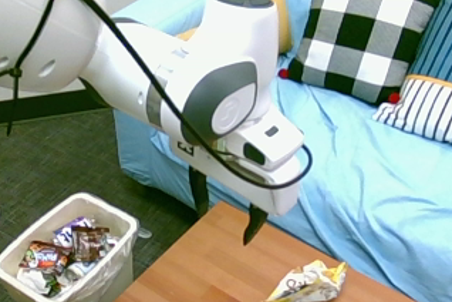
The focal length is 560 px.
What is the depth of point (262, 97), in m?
0.646
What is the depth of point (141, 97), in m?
0.581
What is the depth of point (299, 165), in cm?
68.7
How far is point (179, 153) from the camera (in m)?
0.791
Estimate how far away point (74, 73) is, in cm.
38.3
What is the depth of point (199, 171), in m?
0.793
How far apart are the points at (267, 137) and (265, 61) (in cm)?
9.0
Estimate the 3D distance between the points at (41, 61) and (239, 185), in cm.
41.6
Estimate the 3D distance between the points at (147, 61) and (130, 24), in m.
0.064
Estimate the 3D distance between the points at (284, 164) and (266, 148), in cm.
3.8
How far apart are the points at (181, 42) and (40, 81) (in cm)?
24.2
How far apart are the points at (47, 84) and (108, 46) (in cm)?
5.1
